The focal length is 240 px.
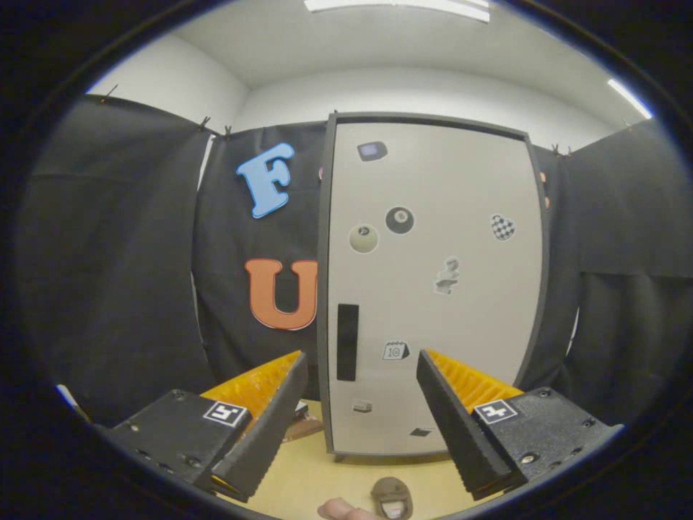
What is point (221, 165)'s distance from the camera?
0.96 m

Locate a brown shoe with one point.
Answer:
(391, 497)

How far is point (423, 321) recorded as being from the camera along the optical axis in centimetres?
33.8

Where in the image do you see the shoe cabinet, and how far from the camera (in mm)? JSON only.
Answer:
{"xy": [432, 289], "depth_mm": 336}

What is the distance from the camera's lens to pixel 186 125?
2.509 feet

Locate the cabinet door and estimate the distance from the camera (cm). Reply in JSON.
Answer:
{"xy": [465, 333], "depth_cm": 32.7}

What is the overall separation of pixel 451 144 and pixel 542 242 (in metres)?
0.25

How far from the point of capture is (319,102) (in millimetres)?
1086

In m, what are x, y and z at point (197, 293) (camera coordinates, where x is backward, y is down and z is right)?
(-0.902, 0.164, -0.671)

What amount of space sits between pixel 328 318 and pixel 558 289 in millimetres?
1113

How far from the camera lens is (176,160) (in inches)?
30.28

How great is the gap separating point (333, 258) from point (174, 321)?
0.85 meters

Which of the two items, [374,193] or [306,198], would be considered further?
[306,198]

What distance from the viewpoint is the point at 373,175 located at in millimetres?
355

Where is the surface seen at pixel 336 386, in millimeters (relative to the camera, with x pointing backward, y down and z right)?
(-362, 256, -20)

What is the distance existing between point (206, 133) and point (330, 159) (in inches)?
41.02

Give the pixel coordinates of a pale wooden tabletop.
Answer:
(302,473)

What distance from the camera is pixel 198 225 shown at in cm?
90.9

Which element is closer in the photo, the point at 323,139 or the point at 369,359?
the point at 369,359

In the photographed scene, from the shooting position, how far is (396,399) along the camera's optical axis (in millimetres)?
346
